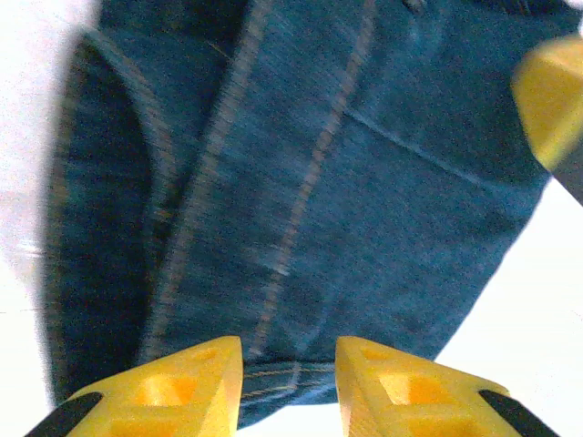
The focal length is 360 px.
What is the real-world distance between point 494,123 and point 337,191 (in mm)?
89

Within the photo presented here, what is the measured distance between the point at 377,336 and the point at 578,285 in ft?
0.826

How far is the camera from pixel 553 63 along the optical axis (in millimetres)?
126

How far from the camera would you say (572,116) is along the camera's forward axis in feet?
0.386

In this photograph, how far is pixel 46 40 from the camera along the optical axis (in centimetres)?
12.2

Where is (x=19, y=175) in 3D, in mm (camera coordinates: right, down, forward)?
(-102, -17, 135)

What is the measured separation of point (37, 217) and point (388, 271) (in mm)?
160

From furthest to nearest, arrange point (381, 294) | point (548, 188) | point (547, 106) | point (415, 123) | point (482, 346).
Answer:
point (482, 346) → point (548, 188) → point (381, 294) → point (415, 123) → point (547, 106)

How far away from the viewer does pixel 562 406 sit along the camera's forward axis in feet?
1.415

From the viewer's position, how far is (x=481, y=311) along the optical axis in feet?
0.929

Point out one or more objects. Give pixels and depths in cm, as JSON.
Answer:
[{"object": "denim skirt", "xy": [346, 181], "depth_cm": 14.8}]

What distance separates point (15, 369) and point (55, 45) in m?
0.145

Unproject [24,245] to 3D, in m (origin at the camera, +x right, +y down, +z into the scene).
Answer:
(-0.108, 0.011, 0.145)

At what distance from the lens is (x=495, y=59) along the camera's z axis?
0.158 m

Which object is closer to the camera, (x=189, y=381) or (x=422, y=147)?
(x=189, y=381)

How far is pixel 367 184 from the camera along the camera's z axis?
15.4cm

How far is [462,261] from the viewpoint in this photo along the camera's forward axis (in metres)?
0.208

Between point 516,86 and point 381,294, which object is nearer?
point 516,86
